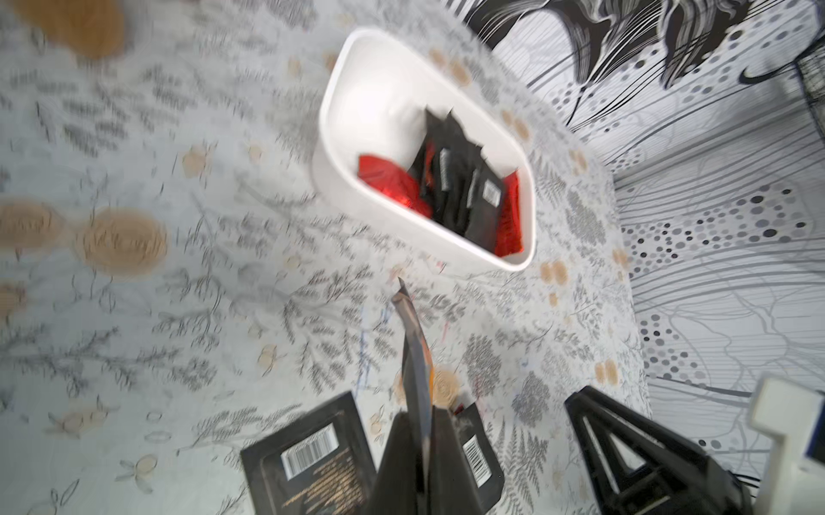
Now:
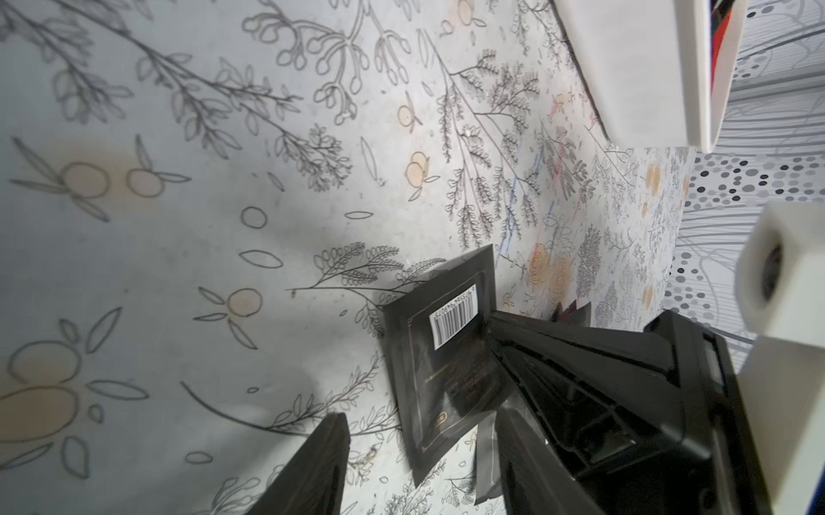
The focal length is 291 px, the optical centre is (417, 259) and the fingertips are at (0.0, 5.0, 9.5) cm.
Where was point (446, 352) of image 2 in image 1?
[302, 481]
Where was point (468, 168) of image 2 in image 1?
[312, 340]
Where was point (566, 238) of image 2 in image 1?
[439, 354]
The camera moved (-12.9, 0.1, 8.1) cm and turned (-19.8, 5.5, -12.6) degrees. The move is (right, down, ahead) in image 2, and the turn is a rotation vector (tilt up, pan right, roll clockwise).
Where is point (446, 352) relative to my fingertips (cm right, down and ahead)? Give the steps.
In image 1: (302, 481)
Lens distortion: small
Without the rotation = (302, 481) rotated by (19.8, -5.5, 12.6) degrees = (259, 330)
Disparity in x = 259 - 446 = -187 px
Pixels from centre = 259 - 417 = -158 px
Depth = (focal length * move right - pixels from centre * move ahead) / disparity = (291 * (-12.9) - (-158) * 8.1) / (-187) = (-3753.9 - (-1279.8)) / (-187) = -2474.1 / (-187) = 13.2 cm
Right of the camera: about 1.3 cm
Down from the camera: about 4.0 cm
Offset = (right, down, depth) - fingertips = (1.3, 4.0, 13.2) - (0.0, 5.0, 9.5) = (1.3, -1.0, 3.7) cm
If I closed now, would that point be between the fingertips? no
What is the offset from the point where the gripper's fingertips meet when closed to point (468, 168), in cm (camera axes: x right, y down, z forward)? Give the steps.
In image 1: (312, 340)
Lens distortion: small
Without the rotation = (312, 340) rotated by (19.8, -5.5, 12.6) degrees = (277, 211)
Disparity in x = 277 - 468 = -191 px
Pixels from centre = 277 - 417 = -140 px
Depth = (focal length * move right - pixels from centre * move ahead) / disparity = (291 * (-12.9) - (-140) * 8.1) / (-191) = (-3753.9 - (-1134)) / (-191) = -2619.9 / (-191) = 13.7 cm
Right of the camera: about 2.4 cm
Down from the camera: about -4.0 cm
Offset = (right, down, depth) - fingertips = (2.4, -4.0, 13.7) - (0.0, 5.0, 9.5) = (2.4, -9.0, 4.2) cm
If I closed now, would that point be between the fingertips? no
